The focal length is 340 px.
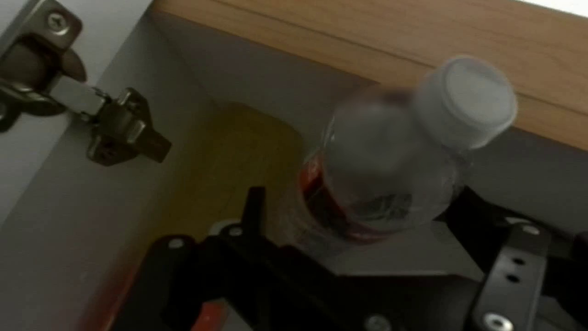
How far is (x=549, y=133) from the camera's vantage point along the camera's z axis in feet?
0.50

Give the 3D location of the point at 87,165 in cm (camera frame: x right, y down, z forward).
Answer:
(-12.8, -0.1, 20.6)

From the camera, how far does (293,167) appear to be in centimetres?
27.6

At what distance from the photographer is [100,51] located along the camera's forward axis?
0.17 m

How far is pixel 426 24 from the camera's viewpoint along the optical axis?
177 millimetres

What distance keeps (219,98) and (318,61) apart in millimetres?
136

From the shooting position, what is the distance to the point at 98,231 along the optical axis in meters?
0.23

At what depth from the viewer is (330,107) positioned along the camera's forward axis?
22.0 centimetres

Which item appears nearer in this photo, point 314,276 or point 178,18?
point 314,276

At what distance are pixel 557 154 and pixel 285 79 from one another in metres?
0.15

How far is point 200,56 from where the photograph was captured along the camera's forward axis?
9.06 inches

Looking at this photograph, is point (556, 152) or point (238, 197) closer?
point (556, 152)

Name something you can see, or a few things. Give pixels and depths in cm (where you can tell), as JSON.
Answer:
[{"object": "clear plastic bottle", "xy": [390, 151]}, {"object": "metal hinge", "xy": [124, 134], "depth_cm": 19.2}]

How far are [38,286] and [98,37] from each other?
154mm

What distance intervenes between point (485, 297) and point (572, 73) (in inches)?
5.53

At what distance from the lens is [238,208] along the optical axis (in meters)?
0.26

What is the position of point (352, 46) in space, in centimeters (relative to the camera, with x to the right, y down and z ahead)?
(3.0, -6.3, 17.8)

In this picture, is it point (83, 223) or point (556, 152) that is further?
point (83, 223)
